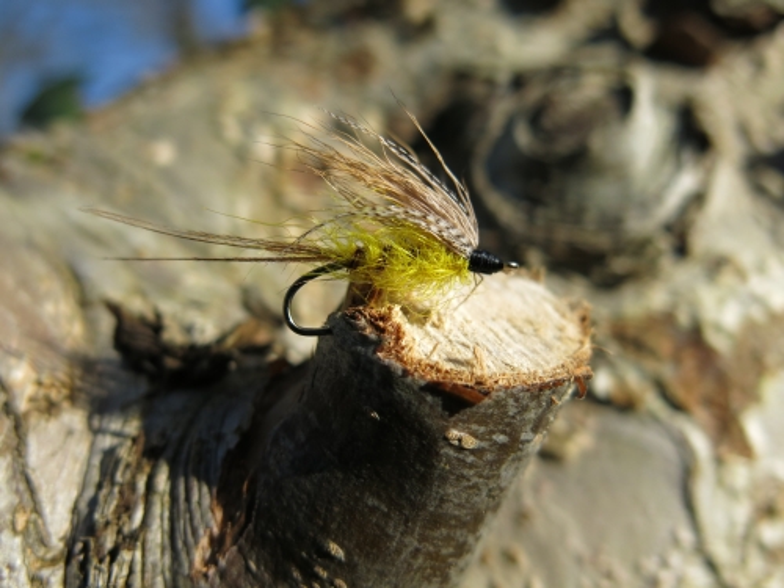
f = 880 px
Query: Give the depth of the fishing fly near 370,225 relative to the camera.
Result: 5.6 cm
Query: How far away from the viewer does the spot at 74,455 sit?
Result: 5.7 cm
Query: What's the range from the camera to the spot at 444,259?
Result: 5.6 cm
